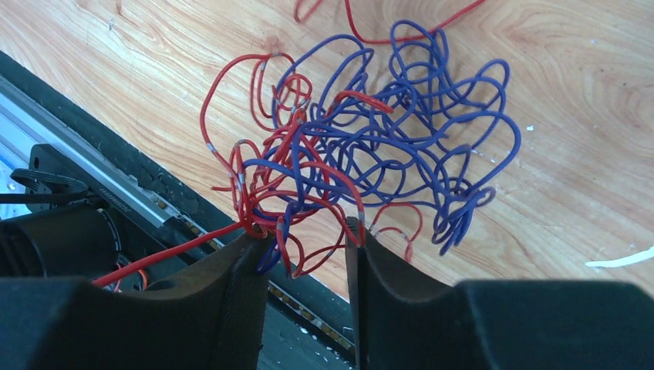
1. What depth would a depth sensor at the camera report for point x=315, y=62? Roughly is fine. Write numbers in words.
Seven inches
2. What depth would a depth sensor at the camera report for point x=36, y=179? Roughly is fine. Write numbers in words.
Eleven inches
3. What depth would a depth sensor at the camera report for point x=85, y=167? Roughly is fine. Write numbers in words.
Eleven inches
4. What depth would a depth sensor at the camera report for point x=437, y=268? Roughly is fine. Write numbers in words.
Seven inches
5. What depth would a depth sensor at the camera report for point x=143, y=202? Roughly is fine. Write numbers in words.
Eleven inches
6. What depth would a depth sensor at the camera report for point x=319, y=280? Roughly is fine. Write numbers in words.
Eight inches
